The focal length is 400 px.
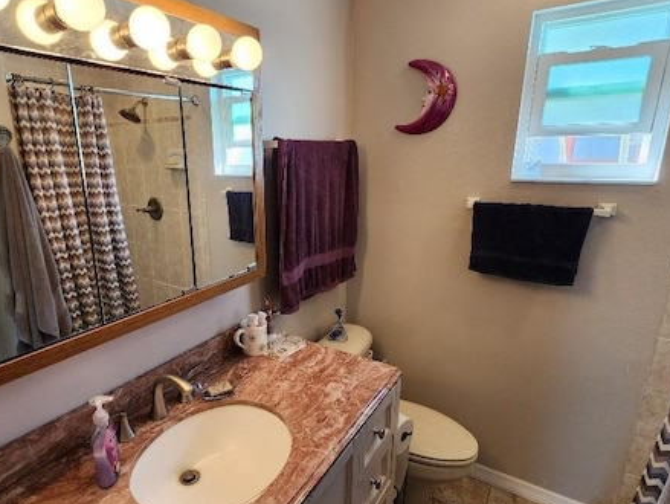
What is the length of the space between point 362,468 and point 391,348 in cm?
103

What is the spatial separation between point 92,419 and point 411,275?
1.52 meters

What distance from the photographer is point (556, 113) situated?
1.73 meters

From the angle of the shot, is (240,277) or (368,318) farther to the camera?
(368,318)

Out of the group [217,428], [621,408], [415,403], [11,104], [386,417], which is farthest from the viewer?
[415,403]

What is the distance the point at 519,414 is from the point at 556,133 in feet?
4.04

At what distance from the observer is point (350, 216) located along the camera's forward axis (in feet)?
6.43

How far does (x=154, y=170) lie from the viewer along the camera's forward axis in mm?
1078

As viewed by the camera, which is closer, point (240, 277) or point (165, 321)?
point (165, 321)

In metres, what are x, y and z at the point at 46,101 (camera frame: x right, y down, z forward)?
(-0.64, -0.33, 0.81)

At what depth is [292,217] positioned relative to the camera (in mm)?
1537

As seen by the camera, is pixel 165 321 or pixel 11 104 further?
pixel 165 321

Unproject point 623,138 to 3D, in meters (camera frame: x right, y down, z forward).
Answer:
(1.03, -0.41, 1.67)

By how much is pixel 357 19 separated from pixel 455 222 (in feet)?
3.39

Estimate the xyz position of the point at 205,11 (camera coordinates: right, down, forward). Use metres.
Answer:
(-0.37, -0.68, 1.11)

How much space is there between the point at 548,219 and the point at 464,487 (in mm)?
1366

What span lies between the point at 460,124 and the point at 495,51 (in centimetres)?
28

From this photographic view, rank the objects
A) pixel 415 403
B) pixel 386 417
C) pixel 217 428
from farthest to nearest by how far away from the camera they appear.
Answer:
1. pixel 415 403
2. pixel 386 417
3. pixel 217 428

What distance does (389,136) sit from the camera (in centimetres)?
195

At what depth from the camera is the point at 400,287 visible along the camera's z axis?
208cm

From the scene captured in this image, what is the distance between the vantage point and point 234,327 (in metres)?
1.44

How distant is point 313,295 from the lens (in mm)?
1814

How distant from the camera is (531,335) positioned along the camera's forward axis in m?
1.86
